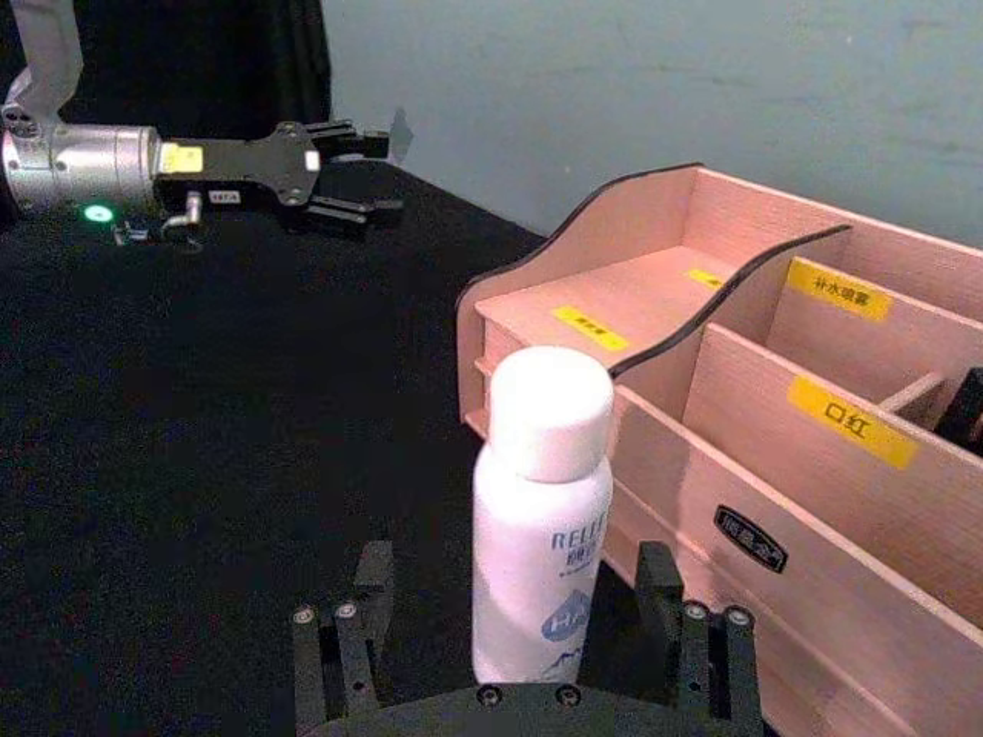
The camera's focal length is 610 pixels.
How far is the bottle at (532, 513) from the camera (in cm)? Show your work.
Real span ~ 4.0 cm
Edges: (473, 513), (605, 515)
Span in the image = sqrt((605 - 473)**2 + (515 - 513)**2) = 132 px
Distance = focal length * real span / span in the image = 610 * 4.0 / 132 = 18.5 cm
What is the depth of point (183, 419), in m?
0.38
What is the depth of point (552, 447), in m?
0.16
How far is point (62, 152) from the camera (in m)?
0.34
